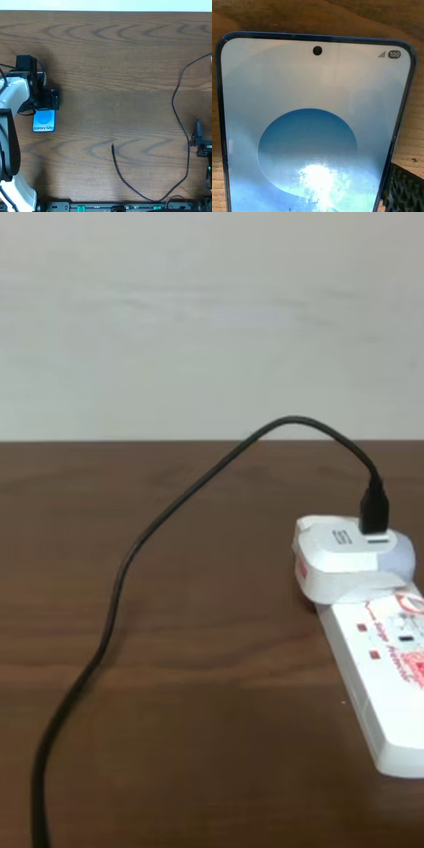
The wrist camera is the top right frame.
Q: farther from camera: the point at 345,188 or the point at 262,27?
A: point at 345,188
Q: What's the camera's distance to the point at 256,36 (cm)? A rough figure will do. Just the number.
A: 7
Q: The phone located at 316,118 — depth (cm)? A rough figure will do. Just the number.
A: 8
